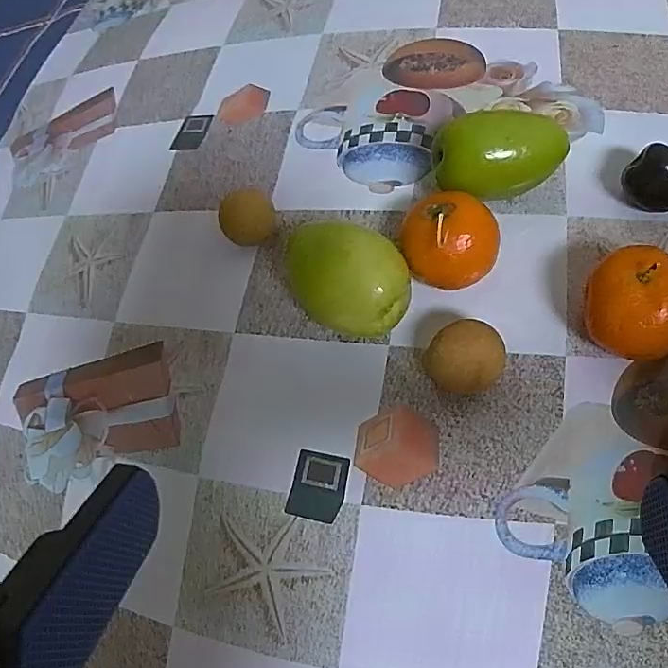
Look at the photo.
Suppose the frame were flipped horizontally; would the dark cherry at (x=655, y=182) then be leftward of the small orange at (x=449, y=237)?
Yes.
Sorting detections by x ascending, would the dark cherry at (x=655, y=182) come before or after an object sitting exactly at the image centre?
After.
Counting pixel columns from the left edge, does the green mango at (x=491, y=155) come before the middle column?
No.
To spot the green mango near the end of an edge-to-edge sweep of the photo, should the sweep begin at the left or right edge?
Left.
